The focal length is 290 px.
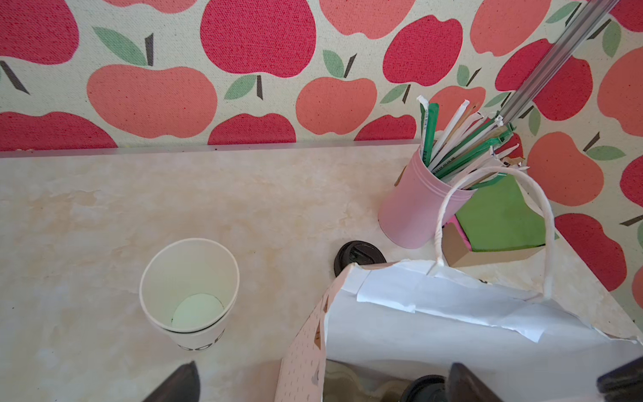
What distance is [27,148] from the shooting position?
451mm

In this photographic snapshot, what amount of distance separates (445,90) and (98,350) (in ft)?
2.471

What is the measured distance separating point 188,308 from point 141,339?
0.061 m

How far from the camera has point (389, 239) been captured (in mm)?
535

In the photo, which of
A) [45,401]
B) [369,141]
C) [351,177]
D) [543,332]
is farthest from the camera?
[369,141]

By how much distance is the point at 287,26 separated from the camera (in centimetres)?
45.0

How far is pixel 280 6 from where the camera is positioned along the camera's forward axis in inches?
16.81

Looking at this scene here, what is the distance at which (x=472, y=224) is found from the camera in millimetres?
530

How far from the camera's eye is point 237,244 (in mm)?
451

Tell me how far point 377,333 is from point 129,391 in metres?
0.281

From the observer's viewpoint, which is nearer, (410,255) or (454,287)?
(454,287)

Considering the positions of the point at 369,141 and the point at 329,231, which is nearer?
the point at 329,231

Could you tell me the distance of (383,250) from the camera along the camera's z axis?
1.690 ft

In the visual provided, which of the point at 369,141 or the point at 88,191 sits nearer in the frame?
the point at 88,191

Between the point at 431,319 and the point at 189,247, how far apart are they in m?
0.243

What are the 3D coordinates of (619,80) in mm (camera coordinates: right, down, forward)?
(637, -239, 622)

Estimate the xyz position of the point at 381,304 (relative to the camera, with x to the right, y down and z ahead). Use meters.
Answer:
(0.044, 0.071, 0.208)

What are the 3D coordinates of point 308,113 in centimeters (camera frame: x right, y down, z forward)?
(-2.5, -16.1, 57.9)

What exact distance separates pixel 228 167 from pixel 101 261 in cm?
23.6

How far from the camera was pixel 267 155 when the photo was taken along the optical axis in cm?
57.1

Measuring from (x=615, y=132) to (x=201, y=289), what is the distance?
2.874 ft

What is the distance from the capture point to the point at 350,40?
500 millimetres

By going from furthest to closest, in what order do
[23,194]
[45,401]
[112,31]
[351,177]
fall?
[351,177] → [23,194] → [112,31] → [45,401]
